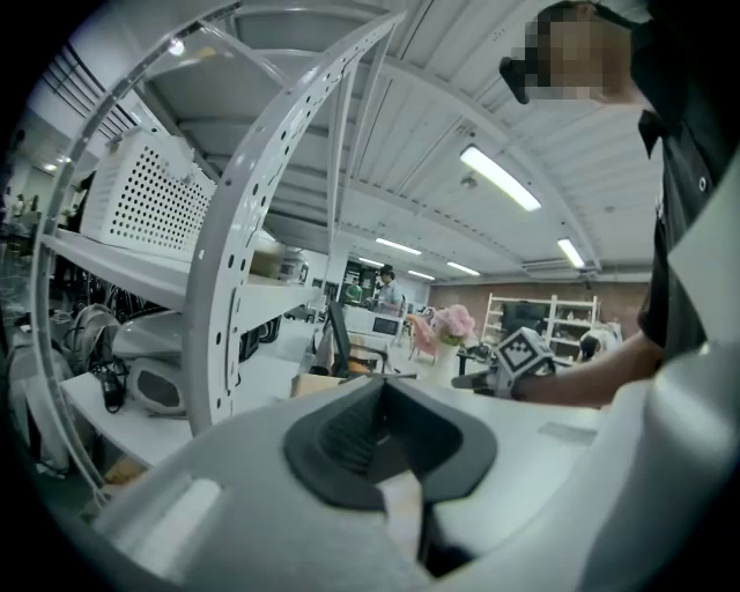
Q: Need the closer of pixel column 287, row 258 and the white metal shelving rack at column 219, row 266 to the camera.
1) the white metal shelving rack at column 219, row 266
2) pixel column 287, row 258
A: 1
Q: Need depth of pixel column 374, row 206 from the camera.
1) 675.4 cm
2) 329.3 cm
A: 2
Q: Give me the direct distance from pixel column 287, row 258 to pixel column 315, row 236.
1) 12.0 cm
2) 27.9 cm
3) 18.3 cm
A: 2
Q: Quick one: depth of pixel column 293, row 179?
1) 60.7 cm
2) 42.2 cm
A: 1
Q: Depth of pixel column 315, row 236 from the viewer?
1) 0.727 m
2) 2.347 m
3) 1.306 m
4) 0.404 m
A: 3
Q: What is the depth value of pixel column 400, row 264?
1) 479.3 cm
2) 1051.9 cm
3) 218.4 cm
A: 1
